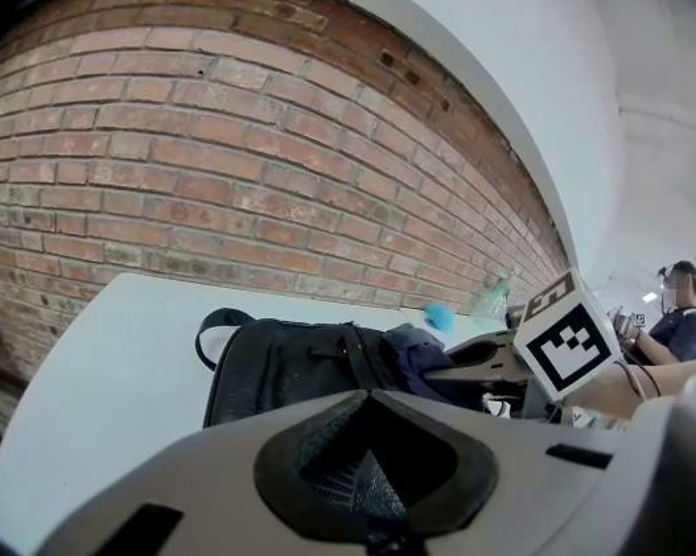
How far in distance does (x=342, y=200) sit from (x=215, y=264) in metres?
0.329

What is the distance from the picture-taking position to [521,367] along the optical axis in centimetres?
12.0

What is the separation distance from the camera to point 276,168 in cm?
38.4

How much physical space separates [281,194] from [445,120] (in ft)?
1.552

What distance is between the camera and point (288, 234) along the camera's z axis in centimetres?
45.3

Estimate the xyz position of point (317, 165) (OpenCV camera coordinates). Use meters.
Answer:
(-0.068, -0.244, 0.407)

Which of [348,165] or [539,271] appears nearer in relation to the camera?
[348,165]

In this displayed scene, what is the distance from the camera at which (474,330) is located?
2.334 ft

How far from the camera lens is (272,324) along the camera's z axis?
232 mm

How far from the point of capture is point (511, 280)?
729 mm

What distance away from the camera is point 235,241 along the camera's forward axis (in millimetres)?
417

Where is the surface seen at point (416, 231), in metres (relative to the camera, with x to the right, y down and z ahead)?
(0.201, -0.140, 0.564)

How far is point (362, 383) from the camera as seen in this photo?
0.596 ft

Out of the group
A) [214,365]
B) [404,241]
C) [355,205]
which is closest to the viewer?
[214,365]

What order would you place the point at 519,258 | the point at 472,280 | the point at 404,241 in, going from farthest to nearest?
1. the point at 519,258
2. the point at 472,280
3. the point at 404,241

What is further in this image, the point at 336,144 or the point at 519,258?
the point at 519,258

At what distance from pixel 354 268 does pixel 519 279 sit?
41.91 inches

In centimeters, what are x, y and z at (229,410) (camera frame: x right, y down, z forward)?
(-9.3, 9.8, 12.2)

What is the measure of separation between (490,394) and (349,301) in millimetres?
472

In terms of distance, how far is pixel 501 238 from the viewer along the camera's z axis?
0.715m

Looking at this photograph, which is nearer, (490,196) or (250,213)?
(250,213)

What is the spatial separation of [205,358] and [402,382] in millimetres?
276

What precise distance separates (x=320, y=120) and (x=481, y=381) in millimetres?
513
